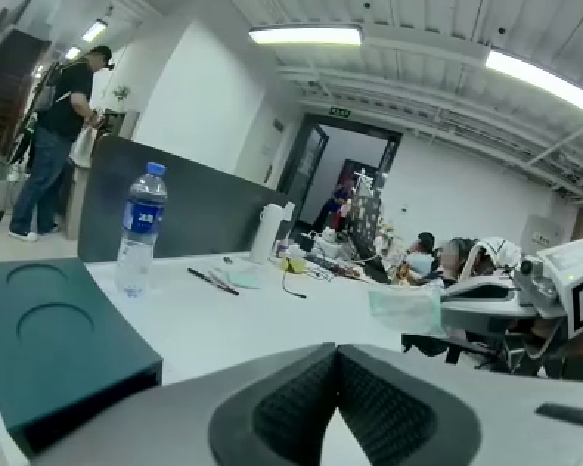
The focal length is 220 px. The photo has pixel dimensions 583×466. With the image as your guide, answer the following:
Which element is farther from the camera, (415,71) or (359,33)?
(415,71)

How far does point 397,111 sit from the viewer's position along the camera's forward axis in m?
2.966

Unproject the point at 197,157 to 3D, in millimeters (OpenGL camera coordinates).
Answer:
(-1162, 912, -2627)

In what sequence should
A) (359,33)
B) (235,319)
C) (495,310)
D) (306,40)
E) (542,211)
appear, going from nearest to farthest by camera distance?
(495,310) → (235,319) → (359,33) → (306,40) → (542,211)

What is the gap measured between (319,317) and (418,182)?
3.339 meters

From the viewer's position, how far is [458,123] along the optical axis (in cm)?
229.2

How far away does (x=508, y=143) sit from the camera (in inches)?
80.60

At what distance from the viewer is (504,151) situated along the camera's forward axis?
84.93 inches

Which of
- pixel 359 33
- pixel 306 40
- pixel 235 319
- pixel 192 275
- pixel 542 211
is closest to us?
pixel 235 319

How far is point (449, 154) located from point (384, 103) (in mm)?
1313

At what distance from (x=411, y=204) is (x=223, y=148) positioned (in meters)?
2.851

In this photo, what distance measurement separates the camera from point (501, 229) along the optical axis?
2.459 meters

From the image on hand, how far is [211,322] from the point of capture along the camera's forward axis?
39.0 cm

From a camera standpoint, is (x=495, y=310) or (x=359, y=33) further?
(x=359, y=33)

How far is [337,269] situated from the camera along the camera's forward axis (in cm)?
98.7

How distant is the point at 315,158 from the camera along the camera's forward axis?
13.560 feet

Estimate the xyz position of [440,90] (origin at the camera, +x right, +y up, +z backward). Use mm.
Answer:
(1683, 1737, -2002)

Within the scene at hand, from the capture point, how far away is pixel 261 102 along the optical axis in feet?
10.188

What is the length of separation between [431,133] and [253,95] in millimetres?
2650

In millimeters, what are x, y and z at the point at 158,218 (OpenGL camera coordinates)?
(-228, 24, -368)

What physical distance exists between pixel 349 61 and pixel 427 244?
2.490 metres

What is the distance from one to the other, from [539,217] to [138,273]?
4433mm

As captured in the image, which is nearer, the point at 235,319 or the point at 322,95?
the point at 235,319
